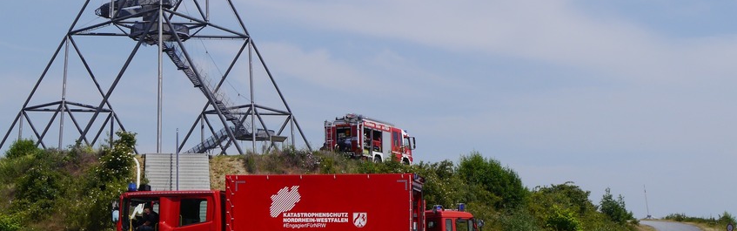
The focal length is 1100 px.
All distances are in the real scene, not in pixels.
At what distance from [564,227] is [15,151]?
26182 millimetres

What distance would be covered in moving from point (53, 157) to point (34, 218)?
8.18 meters

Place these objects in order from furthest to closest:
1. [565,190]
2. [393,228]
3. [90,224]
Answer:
[565,190], [90,224], [393,228]

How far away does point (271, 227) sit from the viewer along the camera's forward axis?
88.7ft

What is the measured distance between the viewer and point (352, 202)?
27.0m

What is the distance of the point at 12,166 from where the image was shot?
159ft

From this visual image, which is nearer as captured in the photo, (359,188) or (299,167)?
(359,188)

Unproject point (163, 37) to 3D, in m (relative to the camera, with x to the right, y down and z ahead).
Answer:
(-9.69, -3.70, 51.46)

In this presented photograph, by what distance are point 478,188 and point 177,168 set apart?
14389 millimetres

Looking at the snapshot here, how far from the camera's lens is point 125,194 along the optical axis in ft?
89.3

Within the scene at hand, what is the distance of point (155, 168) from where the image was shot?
47.9 meters

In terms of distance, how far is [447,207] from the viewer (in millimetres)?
46245

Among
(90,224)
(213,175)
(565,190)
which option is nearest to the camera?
(90,224)

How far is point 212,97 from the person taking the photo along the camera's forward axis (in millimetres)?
54043

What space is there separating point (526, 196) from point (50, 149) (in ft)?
75.0

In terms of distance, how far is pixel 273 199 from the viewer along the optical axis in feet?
89.0

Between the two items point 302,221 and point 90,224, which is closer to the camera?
point 302,221

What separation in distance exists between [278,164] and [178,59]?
7.38 meters

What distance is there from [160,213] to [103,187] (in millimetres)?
18116

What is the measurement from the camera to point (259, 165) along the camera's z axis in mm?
50701

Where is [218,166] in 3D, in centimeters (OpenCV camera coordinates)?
(-692, 235, 5074)

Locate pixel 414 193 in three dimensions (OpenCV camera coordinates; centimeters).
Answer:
(115, 198, 2815)

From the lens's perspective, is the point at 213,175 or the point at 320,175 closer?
the point at 320,175
